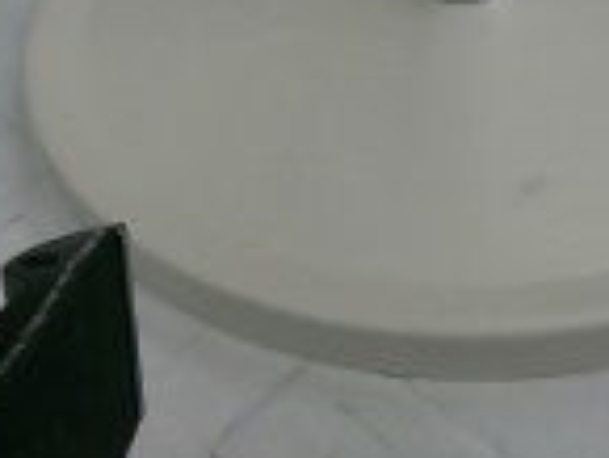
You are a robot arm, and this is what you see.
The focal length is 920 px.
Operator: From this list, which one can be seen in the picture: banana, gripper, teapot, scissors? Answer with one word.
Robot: Gripper
Operator: How far into the scene is pixel [249, 367], counting from the camera? (Unit: m) Digits only.
Robot: 0.161
Operator: How far back from the lens is pixel [443, 77]? (Unit: m) Digits only.
Robot: 0.194
Operator: Depth-wise, which is further back, pixel [317, 346] or pixel [333, 98]?
Robot: pixel [333, 98]
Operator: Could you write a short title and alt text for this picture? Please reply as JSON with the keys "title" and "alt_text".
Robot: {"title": "Close View of a Pale Round Surface", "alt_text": "A blurry close-up of a pale grey, round, flat object with a raised rim on a light surface, with a dark angular gripper part at the lower left."}
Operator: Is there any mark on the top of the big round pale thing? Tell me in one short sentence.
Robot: Yes, there is a faint darker smudge towards the right side of its top.
Operator: Can you tell how far the point located at [480, 86] is from the camera? (Unit: m) Digits only.
Robot: 0.191
